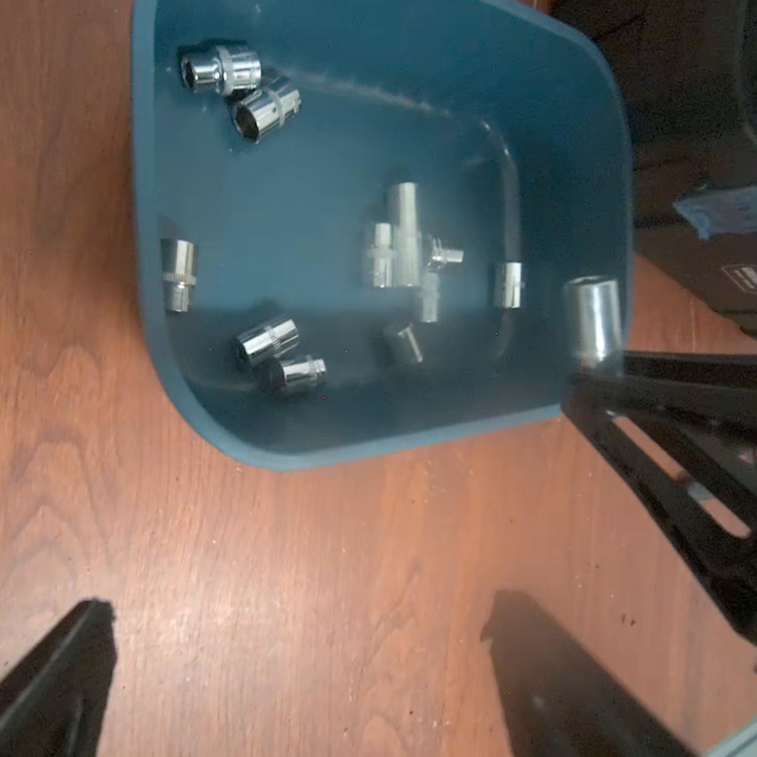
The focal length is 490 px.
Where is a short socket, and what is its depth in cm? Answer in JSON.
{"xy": [271, 104], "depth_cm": 20.7}
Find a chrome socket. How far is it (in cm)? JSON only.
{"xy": [218, 68], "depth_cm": 19.4}
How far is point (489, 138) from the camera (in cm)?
28.9
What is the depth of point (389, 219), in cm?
25.0
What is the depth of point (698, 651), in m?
0.447
